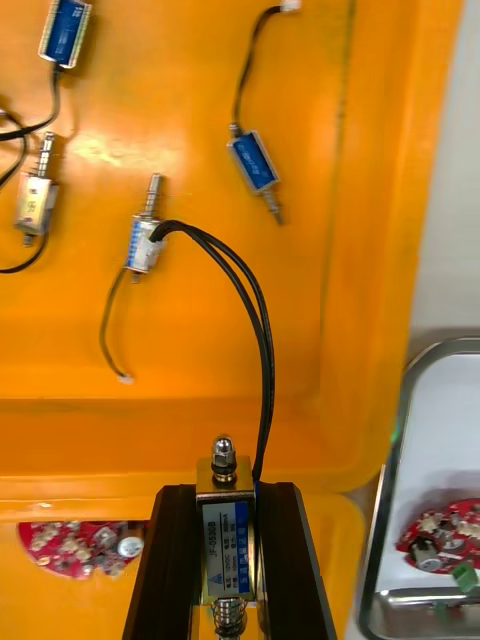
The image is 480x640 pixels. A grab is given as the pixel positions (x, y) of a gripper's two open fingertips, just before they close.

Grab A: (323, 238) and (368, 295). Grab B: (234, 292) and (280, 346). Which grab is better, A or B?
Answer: B

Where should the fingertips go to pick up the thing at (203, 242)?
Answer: [[210, 351], [285, 276]]

